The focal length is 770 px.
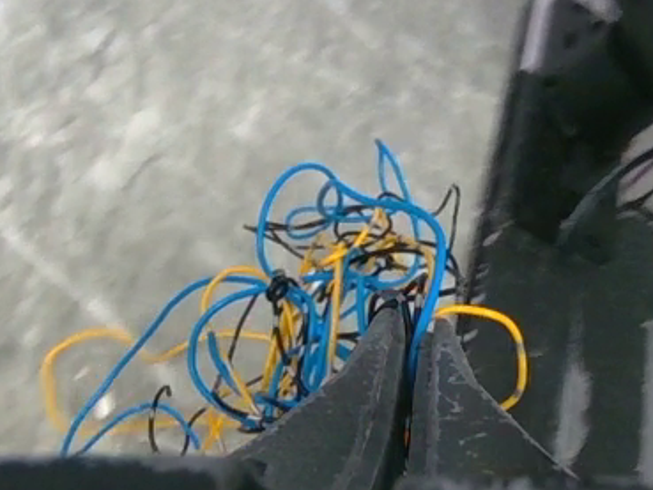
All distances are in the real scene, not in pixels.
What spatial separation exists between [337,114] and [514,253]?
12.1cm

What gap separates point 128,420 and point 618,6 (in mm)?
306

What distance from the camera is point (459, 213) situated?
1.349ft

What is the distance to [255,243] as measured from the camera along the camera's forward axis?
1.175 feet

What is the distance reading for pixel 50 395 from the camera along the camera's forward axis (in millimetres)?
305

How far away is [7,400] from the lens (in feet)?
0.982

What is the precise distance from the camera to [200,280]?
342 mm

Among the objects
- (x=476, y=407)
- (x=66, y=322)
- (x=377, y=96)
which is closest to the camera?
(x=476, y=407)

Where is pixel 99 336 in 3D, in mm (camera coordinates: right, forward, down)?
(-87, 319, 36)

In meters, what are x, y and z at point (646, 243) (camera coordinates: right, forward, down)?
(0.198, 0.449, -0.001)

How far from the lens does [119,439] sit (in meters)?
0.306

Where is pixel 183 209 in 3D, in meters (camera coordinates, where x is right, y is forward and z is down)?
(-0.062, 0.354, -0.016)

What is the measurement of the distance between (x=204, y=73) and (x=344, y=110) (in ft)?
0.240

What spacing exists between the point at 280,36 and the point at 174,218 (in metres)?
0.125

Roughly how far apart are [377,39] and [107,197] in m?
0.183

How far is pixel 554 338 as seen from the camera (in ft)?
1.300

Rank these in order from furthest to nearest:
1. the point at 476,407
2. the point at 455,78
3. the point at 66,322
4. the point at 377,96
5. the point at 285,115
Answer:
1. the point at 455,78
2. the point at 377,96
3. the point at 285,115
4. the point at 66,322
5. the point at 476,407

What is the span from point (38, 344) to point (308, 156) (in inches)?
5.97

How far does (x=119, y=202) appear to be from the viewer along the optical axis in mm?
345

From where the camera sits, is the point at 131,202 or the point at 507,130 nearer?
the point at 131,202

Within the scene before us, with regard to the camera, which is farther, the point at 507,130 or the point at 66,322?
the point at 507,130

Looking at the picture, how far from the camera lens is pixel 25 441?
29.5cm
